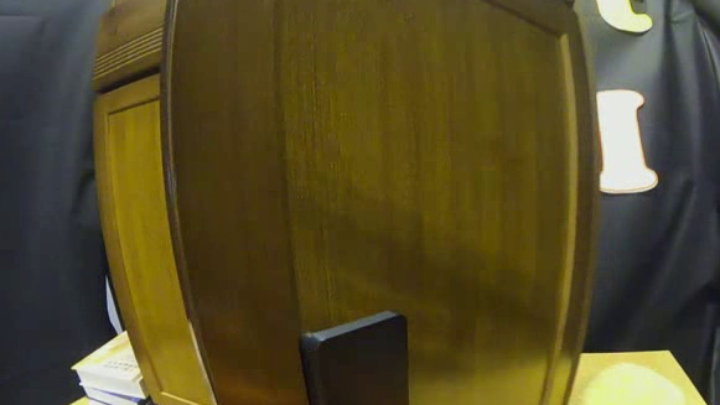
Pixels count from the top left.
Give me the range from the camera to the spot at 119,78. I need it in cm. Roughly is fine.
43
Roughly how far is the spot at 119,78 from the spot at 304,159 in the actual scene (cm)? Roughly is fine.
44
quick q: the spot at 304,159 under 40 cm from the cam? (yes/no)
Yes
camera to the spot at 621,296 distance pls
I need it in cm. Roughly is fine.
85
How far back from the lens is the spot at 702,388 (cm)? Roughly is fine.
61
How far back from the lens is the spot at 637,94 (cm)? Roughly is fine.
81
